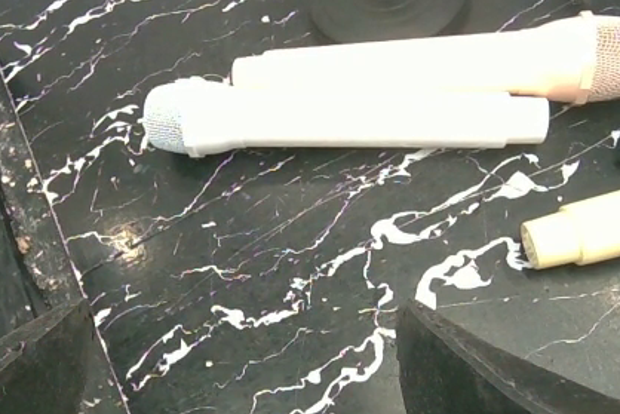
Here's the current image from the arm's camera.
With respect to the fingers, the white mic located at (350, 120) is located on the right.
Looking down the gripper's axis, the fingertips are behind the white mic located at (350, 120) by 0.188 metres.
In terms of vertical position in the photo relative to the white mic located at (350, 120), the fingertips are further down.
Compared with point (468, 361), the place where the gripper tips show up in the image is higher.
